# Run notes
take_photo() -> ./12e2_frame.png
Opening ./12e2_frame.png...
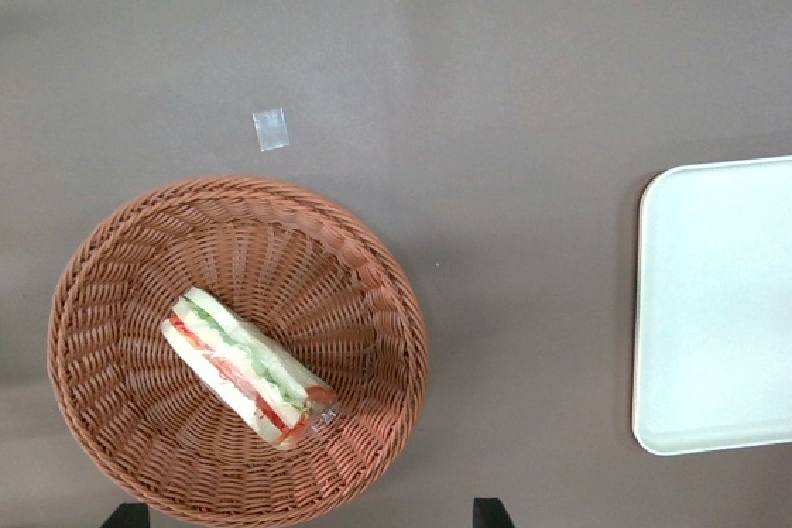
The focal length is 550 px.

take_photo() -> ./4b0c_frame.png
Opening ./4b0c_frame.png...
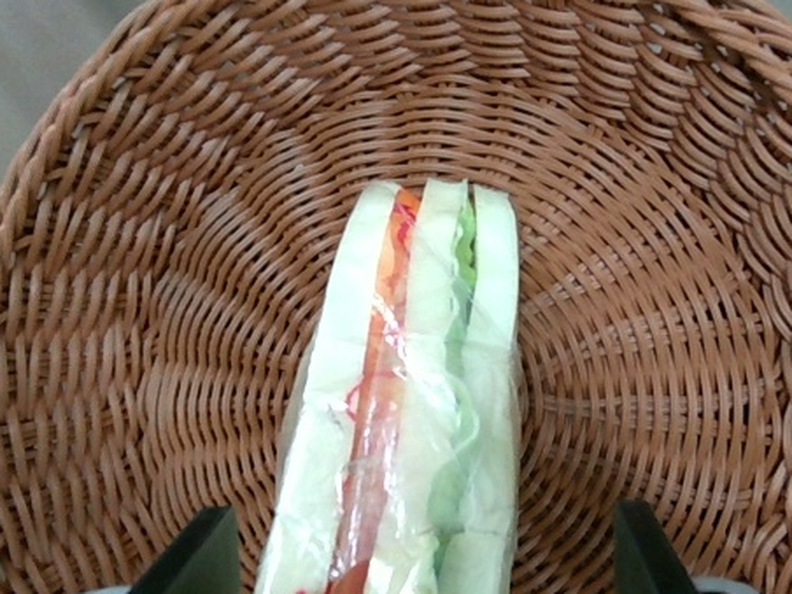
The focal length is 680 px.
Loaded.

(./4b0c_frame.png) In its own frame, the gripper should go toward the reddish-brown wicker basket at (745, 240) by 9.8 centimeters to the right and 5.2 centimeters up.
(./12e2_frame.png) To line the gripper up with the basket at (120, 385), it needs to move 18.3 centimeters to the left.
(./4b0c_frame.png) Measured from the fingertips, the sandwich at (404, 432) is 2.3 centimeters away.
